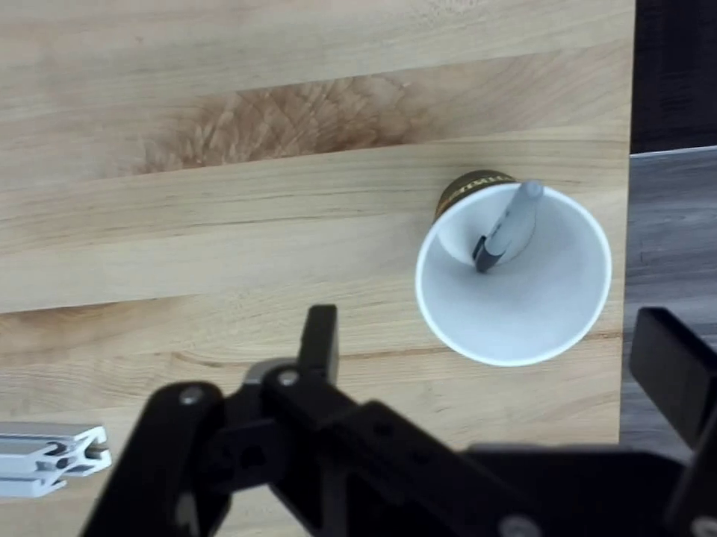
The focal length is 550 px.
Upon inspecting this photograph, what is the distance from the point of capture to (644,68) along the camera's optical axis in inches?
43.44

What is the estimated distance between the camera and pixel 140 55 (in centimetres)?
33.0

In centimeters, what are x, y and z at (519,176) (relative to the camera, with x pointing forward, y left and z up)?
(33.5, -10.0, 5.7)

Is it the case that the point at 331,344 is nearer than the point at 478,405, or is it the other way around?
the point at 331,344

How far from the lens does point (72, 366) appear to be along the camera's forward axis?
41.3cm

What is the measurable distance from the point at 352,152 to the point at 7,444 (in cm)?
33.6

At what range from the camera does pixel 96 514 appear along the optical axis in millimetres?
81

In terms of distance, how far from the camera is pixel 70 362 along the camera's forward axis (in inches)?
16.21

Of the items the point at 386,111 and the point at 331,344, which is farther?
the point at 386,111

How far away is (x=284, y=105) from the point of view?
33.2 cm

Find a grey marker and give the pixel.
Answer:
[509, 223]

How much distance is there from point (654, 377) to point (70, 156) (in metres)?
0.350

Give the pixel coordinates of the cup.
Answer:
[513,299]

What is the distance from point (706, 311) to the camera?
1.280 meters

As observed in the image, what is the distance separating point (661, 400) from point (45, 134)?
36.5cm

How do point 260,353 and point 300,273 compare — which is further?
point 260,353

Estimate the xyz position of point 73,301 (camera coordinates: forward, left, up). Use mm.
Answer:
(393, 199, -23)

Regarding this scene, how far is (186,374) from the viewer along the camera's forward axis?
40.7 cm

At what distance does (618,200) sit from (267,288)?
0.769 ft
